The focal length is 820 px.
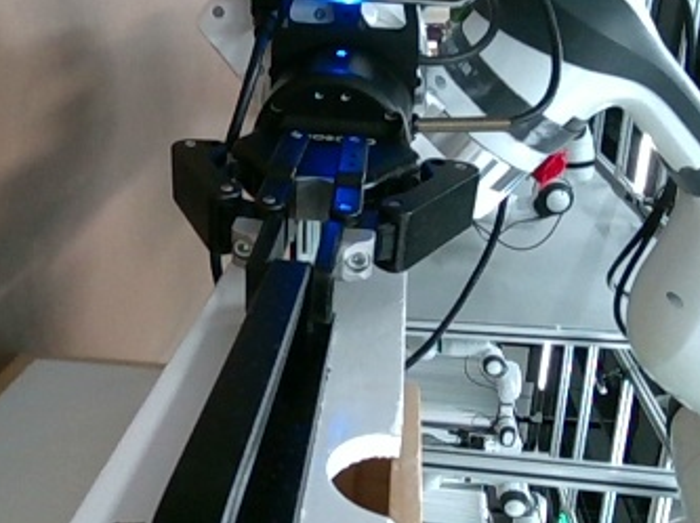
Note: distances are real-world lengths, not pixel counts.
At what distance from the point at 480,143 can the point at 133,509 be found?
0.349 metres

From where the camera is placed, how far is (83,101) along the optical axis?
48.6 cm

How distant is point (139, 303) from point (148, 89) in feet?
0.549

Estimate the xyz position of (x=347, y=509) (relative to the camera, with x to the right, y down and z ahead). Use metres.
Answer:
(-0.001, 0.060, 0.200)

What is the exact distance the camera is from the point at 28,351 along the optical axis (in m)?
0.429

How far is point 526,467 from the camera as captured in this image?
153.9 centimetres

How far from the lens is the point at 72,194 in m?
0.479

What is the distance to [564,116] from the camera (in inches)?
18.76

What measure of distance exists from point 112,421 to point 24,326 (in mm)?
103

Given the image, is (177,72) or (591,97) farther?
(177,72)

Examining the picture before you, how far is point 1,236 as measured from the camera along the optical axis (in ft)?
1.270

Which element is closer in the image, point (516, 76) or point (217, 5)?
point (217, 5)

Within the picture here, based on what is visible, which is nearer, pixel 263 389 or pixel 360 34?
pixel 263 389

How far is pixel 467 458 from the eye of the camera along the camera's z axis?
5.123ft

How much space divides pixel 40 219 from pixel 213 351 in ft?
0.775

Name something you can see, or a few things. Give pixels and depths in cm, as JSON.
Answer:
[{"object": "handle", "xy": [259, 404], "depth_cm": 18.5}]

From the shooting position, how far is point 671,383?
1.870 ft

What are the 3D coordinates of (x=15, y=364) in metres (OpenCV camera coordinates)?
(-0.174, 0.054, 0.405)
